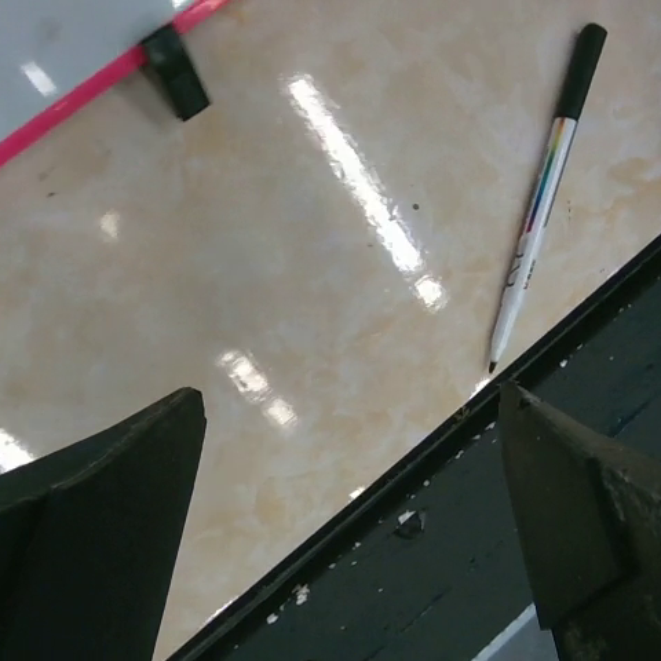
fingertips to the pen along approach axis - 7.3 inches.
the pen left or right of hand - Right.
